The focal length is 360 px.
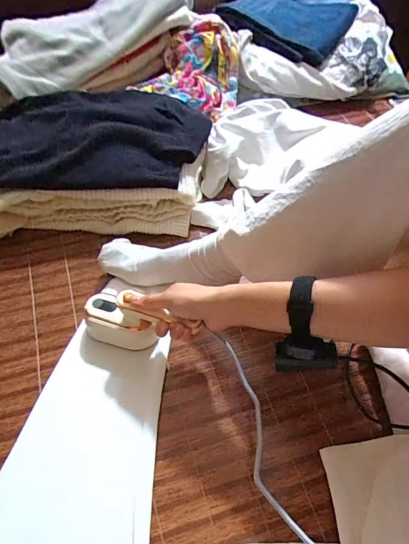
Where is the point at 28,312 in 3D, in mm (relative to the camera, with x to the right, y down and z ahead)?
(-284, 73, 595)

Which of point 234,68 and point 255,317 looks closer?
point 255,317

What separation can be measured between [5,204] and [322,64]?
74.1 centimetres

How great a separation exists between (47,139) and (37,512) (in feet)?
1.969

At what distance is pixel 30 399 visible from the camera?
0.496m

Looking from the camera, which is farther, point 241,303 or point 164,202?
point 164,202

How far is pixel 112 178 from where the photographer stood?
2.170 feet

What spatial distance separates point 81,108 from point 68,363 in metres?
0.471

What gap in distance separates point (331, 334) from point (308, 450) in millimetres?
195

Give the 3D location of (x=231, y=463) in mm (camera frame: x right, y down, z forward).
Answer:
(37, 257, 436)

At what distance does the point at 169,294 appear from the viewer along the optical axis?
1.484ft

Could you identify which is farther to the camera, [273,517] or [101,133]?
[101,133]

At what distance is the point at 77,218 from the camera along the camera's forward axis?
0.694 m

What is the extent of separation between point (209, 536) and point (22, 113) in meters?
0.804

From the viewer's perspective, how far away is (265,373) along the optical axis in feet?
1.685

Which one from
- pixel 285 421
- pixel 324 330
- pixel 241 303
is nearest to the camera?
pixel 324 330

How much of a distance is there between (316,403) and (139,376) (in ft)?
0.858

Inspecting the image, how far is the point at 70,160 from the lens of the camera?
2.211 ft

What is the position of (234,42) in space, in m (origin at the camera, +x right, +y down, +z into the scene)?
(0.073, -0.508, 0.933)

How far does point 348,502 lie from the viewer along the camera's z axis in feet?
1.252

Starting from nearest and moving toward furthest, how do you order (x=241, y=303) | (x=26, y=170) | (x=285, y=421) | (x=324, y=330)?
(x=324, y=330)
(x=241, y=303)
(x=285, y=421)
(x=26, y=170)

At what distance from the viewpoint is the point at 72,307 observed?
0.605 meters

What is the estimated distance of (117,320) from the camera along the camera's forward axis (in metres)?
0.520
